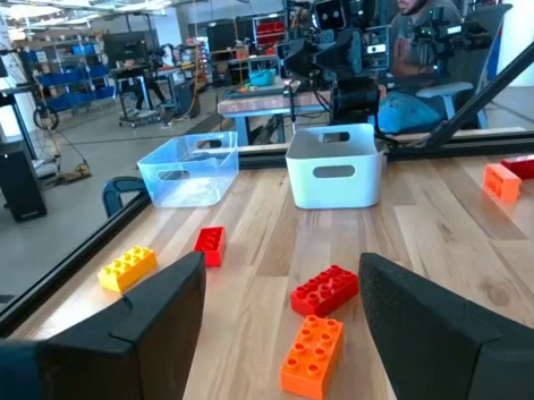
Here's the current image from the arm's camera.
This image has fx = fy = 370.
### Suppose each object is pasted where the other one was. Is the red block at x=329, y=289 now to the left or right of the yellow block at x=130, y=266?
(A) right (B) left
B

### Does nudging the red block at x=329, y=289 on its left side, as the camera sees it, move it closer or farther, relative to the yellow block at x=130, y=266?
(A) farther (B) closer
A

